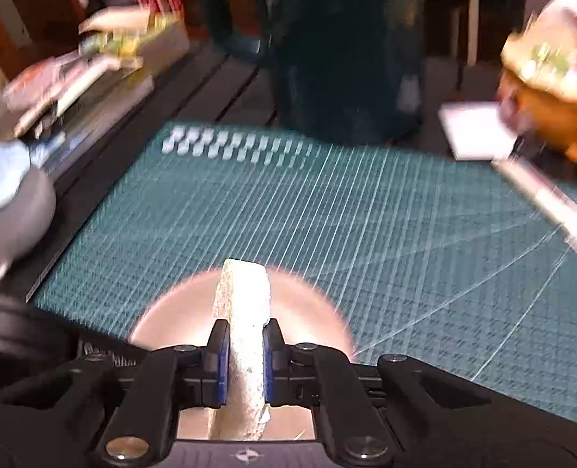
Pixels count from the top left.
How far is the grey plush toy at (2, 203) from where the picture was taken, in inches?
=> 11.1 inches
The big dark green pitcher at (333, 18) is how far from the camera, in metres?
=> 0.273 metres
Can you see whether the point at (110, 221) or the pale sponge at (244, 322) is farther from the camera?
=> The point at (110, 221)
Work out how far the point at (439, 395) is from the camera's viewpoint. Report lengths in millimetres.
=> 76 millimetres
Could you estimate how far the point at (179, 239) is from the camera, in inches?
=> 12.7 inches
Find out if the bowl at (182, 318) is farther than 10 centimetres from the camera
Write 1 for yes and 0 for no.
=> 1
